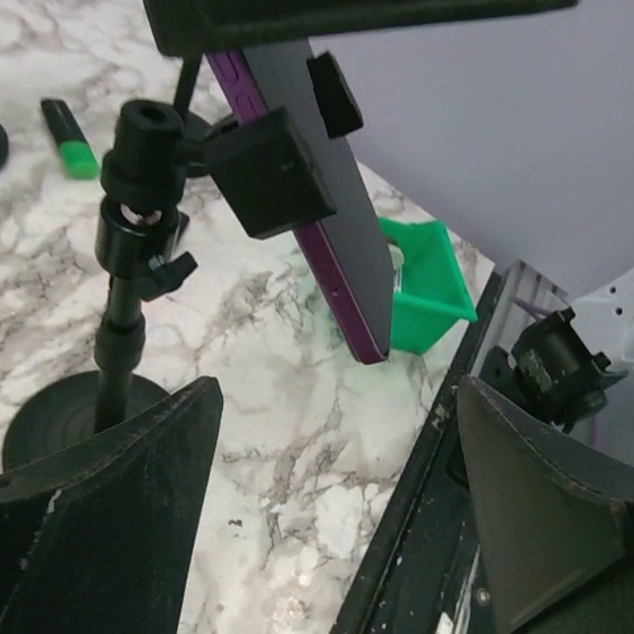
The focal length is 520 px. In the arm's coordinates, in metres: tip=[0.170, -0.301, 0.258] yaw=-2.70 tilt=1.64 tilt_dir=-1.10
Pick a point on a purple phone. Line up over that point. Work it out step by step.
Purple phone: pixel (262, 79)
Where the gripper would land: (165, 610)
Offset right in the picture ≈ -0.047 m, after correcting for the viewing angle (in raw pixels, the point is right of the landing spot)
Offset up in the picture ≈ 0.036 m
Picture right, in the arm's axes = (cos(yaw), sin(yaw)) = (cos(-2.70), sin(-2.70)) = (-0.904, -0.427)
Picture up, in the arm's axes = (-sin(yaw), cos(yaw)) = (0.427, -0.904)
Move = offset right * picture right + offset up * picture up = -0.047 * (-0.904, -0.427) + 0.036 * (0.427, -0.904) = (0.058, -0.012) m
Target = tip + move = (0.170, -0.301) + (0.058, -0.012) = (0.228, -0.313) m
Length of the move = sqrt(0.058^2 + (-0.012)^2) = 0.059 m
Lined up to begin with (within 0.02 m)? 0.059 >= 0.02, so no
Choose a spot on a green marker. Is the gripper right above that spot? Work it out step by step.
Green marker: pixel (74, 151)
Where the gripper would land: (165, 610)
Offset right in the picture ≈ -0.179 m
Offset up in the picture ≈ 0.350 m
Picture right, in the arm's axes = (cos(yaw), sin(yaw)) = (cos(-2.70), sin(-2.70)) = (-0.904, -0.427)
Picture up, in the arm's axes = (-sin(yaw), cos(yaw)) = (0.427, -0.904)
Move = offset right * picture right + offset up * picture up = -0.179 * (-0.904, -0.427) + 0.350 * (0.427, -0.904) = (0.311, -0.240) m
Target = tip + move = (0.170, -0.301) + (0.311, -0.240) = (0.481, -0.541) m
Length of the move = sqrt(0.311^2 + (-0.240)^2) = 0.393 m
Lined up (within 0.02 m)? 0.393 >= 0.02, so no
